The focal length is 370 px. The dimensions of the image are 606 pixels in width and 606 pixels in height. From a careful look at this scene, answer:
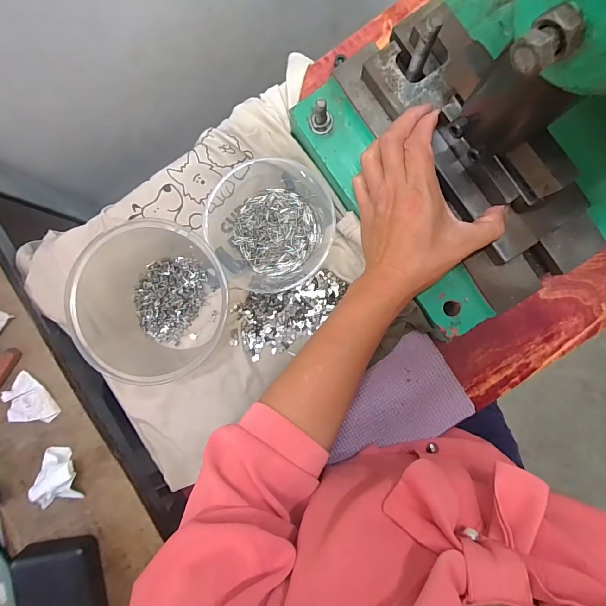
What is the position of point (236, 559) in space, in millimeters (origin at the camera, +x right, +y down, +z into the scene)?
(-39, 150, 215)

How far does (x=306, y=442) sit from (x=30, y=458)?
0.296 metres

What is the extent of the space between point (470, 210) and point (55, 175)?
1.798 feet

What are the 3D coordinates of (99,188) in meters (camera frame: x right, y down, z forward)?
(-0.333, -0.188, 0.603)

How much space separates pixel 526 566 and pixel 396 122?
0.293m

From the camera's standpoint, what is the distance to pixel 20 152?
46.7 cm

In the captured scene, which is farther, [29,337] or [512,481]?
[29,337]

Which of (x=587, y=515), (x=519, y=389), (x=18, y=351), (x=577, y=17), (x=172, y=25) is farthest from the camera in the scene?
(x=519, y=389)

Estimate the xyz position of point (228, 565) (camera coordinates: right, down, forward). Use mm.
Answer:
(-43, 152, 213)

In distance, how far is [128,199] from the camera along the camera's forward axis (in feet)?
1.316

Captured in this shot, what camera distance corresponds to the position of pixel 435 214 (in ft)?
0.882

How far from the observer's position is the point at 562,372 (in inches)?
43.32

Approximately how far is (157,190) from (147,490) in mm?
327

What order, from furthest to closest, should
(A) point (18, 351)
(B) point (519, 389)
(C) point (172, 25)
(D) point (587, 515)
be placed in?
(B) point (519, 389) > (C) point (172, 25) > (A) point (18, 351) > (D) point (587, 515)

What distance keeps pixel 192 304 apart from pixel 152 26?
308 millimetres

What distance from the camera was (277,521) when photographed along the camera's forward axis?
246 millimetres

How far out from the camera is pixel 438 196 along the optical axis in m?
0.268

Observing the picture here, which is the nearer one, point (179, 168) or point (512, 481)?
point (512, 481)

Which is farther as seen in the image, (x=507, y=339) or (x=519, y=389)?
(x=519, y=389)

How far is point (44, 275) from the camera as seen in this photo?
0.401 m

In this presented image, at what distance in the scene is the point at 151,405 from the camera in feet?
1.252

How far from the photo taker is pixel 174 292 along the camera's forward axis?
391 millimetres

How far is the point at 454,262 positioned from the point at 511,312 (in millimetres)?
151
